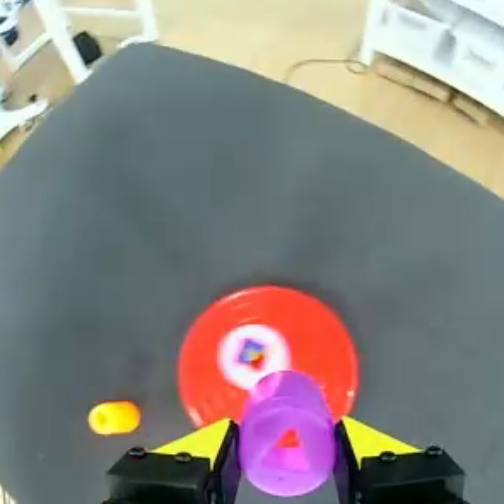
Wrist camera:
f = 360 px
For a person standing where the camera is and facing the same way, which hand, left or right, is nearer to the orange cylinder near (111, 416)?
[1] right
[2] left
2
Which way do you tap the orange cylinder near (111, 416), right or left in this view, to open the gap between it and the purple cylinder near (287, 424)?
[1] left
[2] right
1
